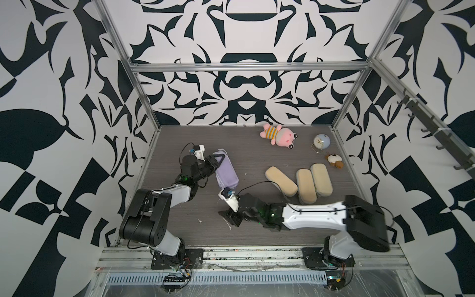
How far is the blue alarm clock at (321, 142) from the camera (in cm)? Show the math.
Physical span ≈ 10.8 cm
Edges: (314, 149), (328, 135)
Apparent span = √((328 - 314)² + (149 - 135)²) = 20 px
Focal length ≈ 190 px
Depth = focal length · physical span / apparent span = 190 · 10.8 / 20 = 102.6 cm
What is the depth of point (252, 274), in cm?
72.3
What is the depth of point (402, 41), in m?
0.773
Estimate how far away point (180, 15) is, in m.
0.788
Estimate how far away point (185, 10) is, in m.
0.771
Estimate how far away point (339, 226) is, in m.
0.460
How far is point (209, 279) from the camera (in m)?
0.713
